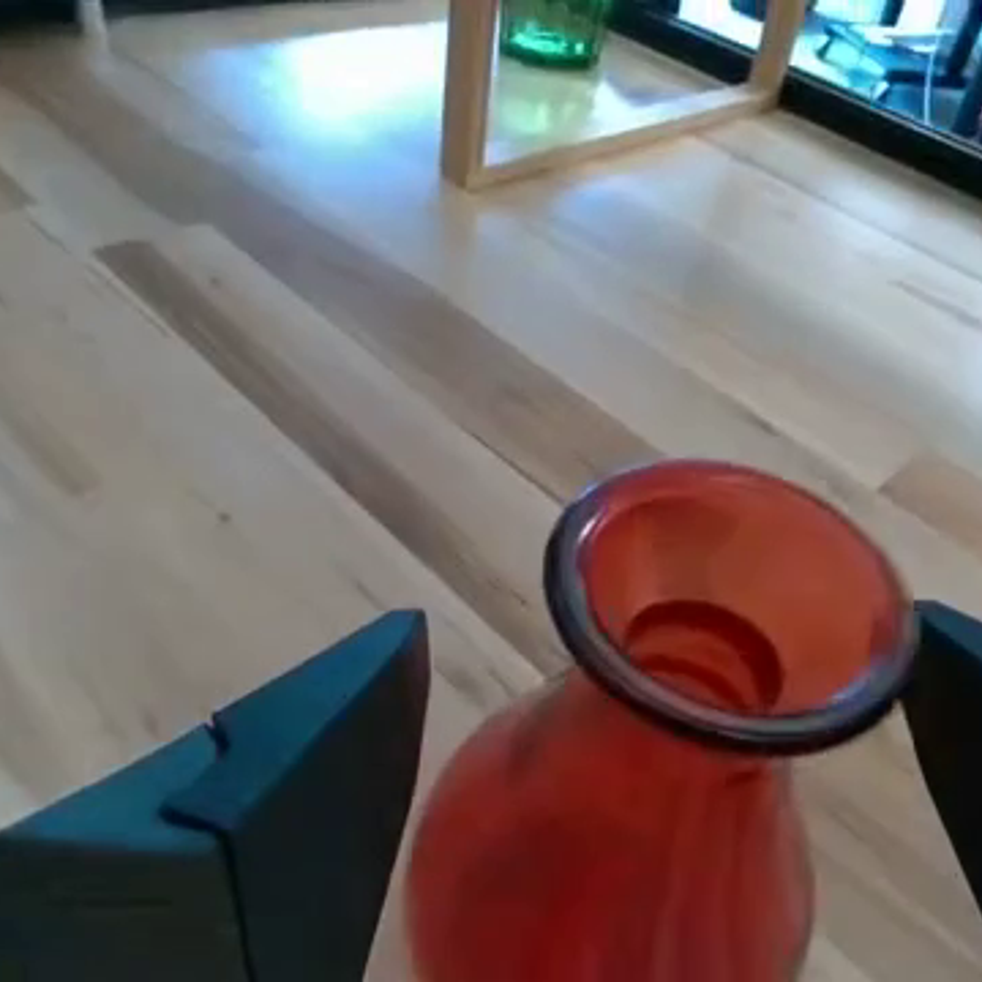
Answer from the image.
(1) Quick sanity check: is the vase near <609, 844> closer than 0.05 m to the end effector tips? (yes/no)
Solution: yes
